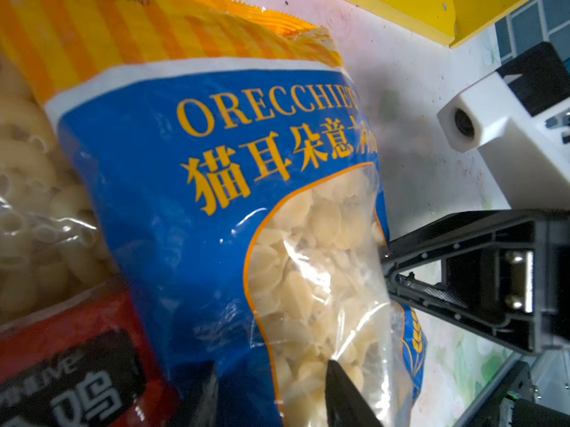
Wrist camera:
1. Report the depth value at the spot at (523, 129).
5.1 inches
2. Is the spot at (351, 158) more remote from the camera than the spot at (305, 352)? True or false?
true
3. Say the depth of the spot at (187, 398).
2.7 inches
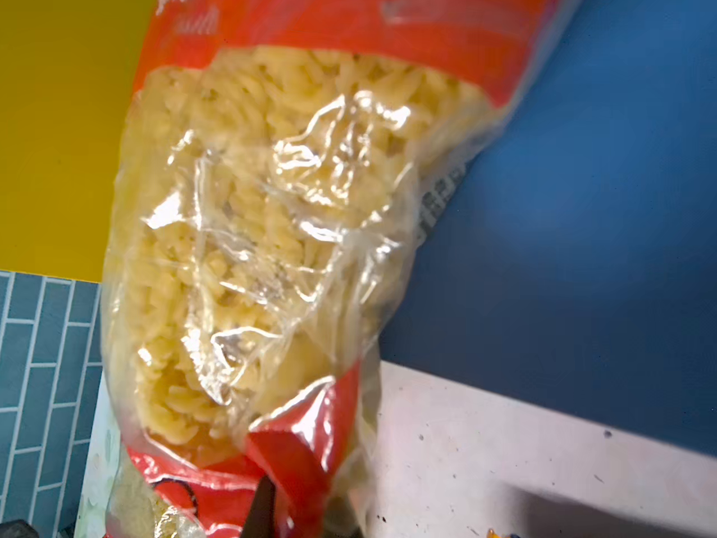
4. Report the depth value at the spot at (54, 165).
6.4 inches
5. Is the spot at (671, 304) more remote from the camera than the spot at (5, 300)? True or false?
false
6. Say the depth of the spot at (215, 332).
3.5 inches
